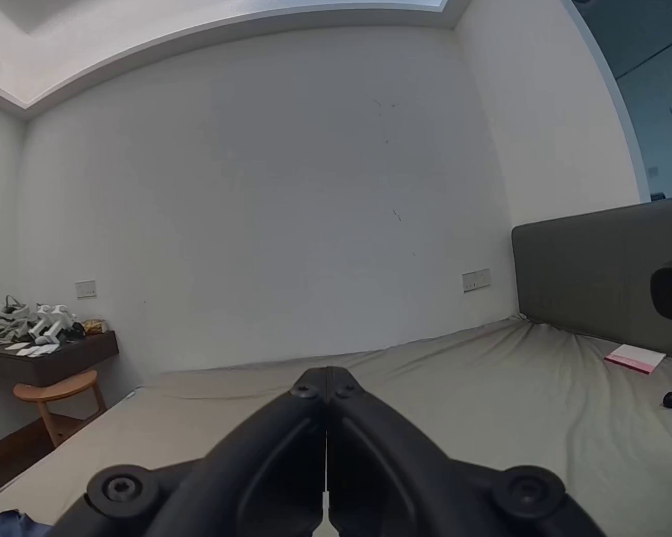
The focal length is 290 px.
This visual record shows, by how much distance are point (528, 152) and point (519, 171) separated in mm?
129

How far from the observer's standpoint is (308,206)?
4.554ft

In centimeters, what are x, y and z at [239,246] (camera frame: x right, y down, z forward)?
(-47.3, -10.3, 137.0)

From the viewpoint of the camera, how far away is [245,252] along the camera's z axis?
1.374 metres

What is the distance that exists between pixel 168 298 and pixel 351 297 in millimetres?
947

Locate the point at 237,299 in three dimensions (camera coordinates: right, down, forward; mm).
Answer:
(-482, 156, 1378)

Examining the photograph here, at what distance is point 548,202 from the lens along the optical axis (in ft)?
3.752

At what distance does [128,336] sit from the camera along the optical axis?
134.0cm

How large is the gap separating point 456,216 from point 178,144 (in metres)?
1.547

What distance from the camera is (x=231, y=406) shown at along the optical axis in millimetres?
972

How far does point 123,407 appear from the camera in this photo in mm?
908

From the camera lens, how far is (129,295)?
1334 mm

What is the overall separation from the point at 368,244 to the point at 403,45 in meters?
1.246

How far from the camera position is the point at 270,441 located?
2.72 inches

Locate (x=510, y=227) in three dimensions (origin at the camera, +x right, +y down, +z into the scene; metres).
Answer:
(0.998, -0.215, 1.468)

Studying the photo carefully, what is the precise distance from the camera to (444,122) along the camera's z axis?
1.424m

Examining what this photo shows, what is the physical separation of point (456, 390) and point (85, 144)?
2.339m

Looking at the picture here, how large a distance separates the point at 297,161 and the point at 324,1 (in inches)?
41.47
